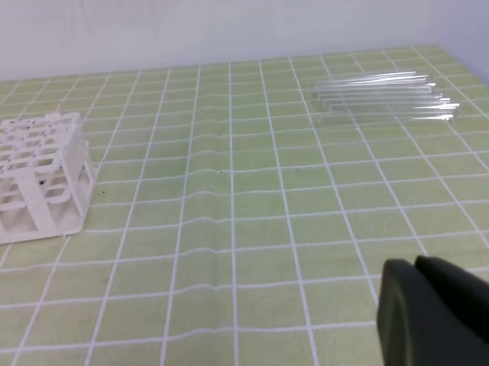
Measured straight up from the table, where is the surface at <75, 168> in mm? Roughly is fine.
47

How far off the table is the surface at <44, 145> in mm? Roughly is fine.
69

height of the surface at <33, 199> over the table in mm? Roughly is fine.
40

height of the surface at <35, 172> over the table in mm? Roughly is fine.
62

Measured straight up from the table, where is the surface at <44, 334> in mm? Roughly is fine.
0

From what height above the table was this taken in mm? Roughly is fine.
238

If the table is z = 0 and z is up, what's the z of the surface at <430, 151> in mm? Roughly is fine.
0

